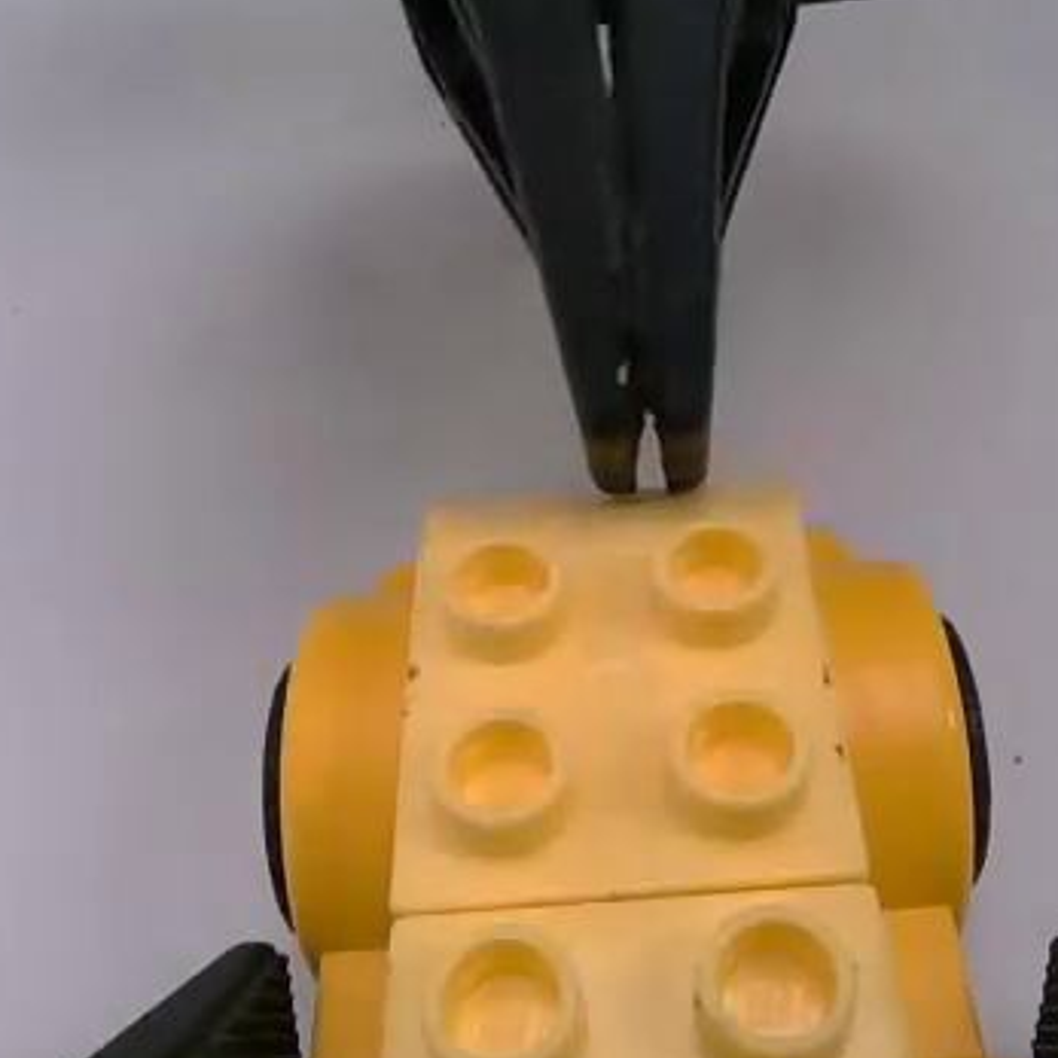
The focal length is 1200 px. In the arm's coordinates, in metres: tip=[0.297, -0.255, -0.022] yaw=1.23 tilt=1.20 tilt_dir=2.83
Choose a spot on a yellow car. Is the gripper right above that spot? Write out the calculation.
Yellow car: at (632, 836)
Going straight down, the gripper lands at: (672, 1004)
Gap right in the image ≈ -0.001 m
Gap up in the image ≈ 0.003 m
Image right, in the arm's axes = (cos(yaw), sin(yaw)) = (cos(1.23), sin(1.23)) = (0.334, 0.942)
Image up, in the arm's axes = (-sin(yaw), cos(yaw)) = (-0.942, 0.334)
Move = gap right × image right + gap up × image up = -0.001 × (0.334, 0.942) + 0.003 × (-0.942, 0.334) = (-0.003, 0.000) m
Goal = tip + move = (0.297, -0.255) + (-0.003, 0.000) = (0.294, -0.255) m
Length of the move = √((-0.003)² + 0.000²) = 0.003 m
Lined up (within 0.02 m)? 0.003 < 0.02, so yes
